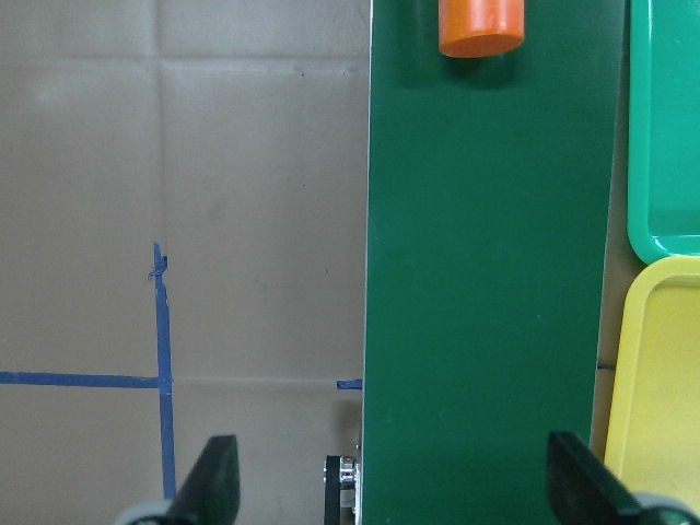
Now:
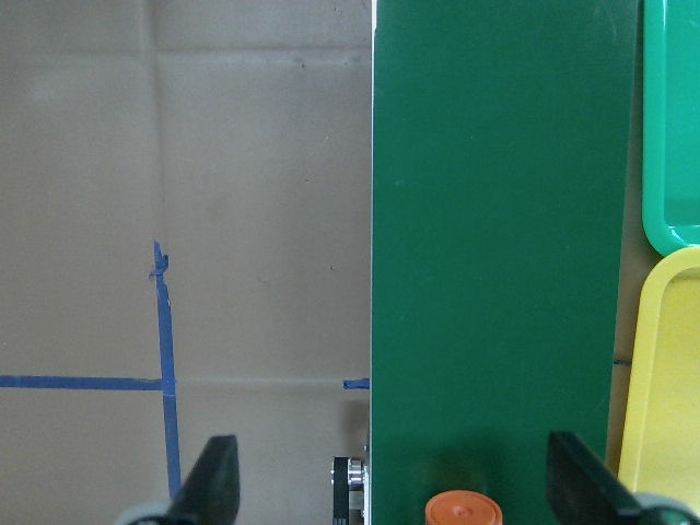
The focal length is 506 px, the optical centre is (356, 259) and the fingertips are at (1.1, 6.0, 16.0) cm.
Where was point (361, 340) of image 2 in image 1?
[354, 342]
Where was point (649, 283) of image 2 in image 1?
[632, 291]
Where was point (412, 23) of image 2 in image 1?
[408, 42]
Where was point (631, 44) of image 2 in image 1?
[617, 60]
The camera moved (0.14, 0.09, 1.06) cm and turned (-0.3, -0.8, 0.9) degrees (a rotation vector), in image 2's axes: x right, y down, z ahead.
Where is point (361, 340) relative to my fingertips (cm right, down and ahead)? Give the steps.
Match in image 1: (354, 342)
Lens distortion: small
Corrected for the turn = (354, 342) rotated by (0.3, 0.8, -0.9) degrees = (362, 339)
Parallax in x = 362 - 361 = 1 px, too small to triangulate
Depth ≈ 38.7 cm
Right of the camera = (x - centre x) × depth / focal length = (361 - 356) × 38.7 / 506 = 0.4 cm
Down from the camera = (y - centre y) × depth / focal length = (340 - 259) × 38.7 / 506 = 6.2 cm
From the fingertips = (right, down, depth) - fingertips = (0.4, 6.2, 38.7) - (1.1, 6.0, 16.0) = (-0.7, 0.2, 22.7) cm
Between the fingers? no
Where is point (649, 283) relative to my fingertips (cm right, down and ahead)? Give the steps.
Match in image 1: (632, 291)
Lens distortion: small
Corrected for the turn = (632, 291) rotated by (0.3, 0.8, -0.9) degrees = (642, 284)
Parallax in x = 642 - 649 = -7 px, too small to triangulate
Depth ≈ 34.1 cm
Right of the camera = (x - centre x) × depth / focal length = (649 - 356) × 34.1 / 506 = 19.7 cm
Down from the camera = (y - centre y) × depth / focal length = (283 - 259) × 34.1 / 506 = 1.6 cm
From the fingertips = (right, down, depth) - fingertips = (19.7, 1.6, 34.1) - (1.1, 6.0, 16.0) = (18.6, -4.4, 18.1) cm
Between the fingers? no
